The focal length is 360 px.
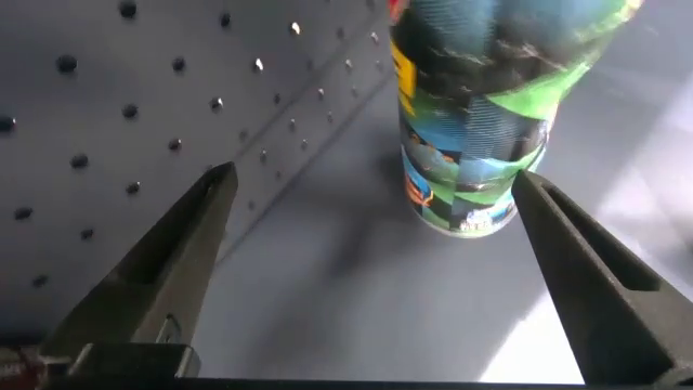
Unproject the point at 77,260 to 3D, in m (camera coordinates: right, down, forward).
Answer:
(-0.105, 0.023, 0.136)

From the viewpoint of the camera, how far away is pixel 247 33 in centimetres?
13.8

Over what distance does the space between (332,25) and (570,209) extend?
0.438 feet

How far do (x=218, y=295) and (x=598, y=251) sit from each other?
185 millimetres

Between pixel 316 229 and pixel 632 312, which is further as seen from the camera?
pixel 316 229

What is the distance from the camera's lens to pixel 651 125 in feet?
0.67

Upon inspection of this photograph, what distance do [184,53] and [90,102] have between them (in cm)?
3.4

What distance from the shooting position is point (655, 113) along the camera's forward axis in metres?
0.21

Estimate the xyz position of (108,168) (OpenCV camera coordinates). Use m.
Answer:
(-0.085, -0.011, 0.125)

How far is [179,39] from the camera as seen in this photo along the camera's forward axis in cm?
11.8

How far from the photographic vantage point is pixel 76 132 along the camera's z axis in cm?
10.9

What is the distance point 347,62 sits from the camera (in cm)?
19.8

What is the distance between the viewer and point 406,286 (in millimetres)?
201

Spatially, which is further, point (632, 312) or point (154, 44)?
point (154, 44)

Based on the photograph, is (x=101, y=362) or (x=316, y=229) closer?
(x=101, y=362)

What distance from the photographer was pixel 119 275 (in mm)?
78

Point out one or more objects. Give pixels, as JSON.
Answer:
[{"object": "back can", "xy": [475, 119]}]

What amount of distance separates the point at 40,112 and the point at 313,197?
0.456ft
